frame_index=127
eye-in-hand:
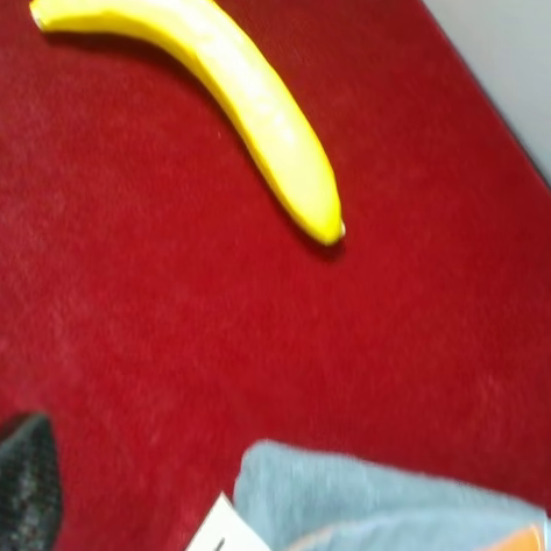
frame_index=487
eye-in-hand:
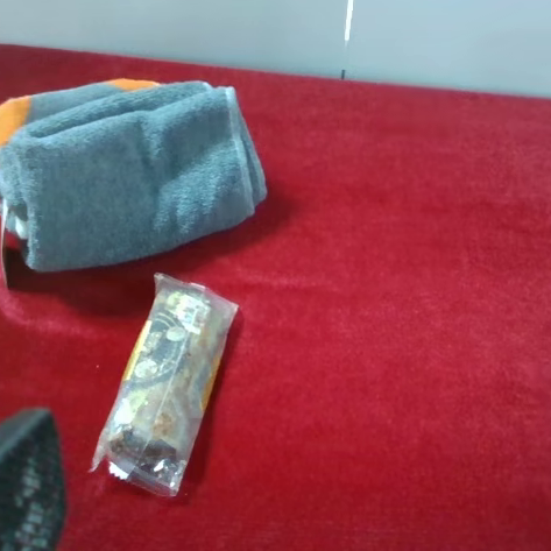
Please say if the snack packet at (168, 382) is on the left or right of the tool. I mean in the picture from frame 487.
With the gripper as reference, the snack packet at (168, 382) sits to the left.
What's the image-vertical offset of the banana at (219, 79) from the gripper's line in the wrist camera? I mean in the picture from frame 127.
Measured in the wrist cam image, the banana at (219, 79)'s vertical distance from the end effector's aim line is 3.1 centimetres up.
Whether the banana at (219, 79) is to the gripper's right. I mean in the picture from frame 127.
No.
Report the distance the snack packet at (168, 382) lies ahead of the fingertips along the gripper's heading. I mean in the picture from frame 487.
The remaining forward travel before the fingers are even with the snack packet at (168, 382) is 25.0 centimetres.
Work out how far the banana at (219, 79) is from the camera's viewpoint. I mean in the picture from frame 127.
The distance from the camera to the banana at (219, 79) comes out to 34.6 centimetres.
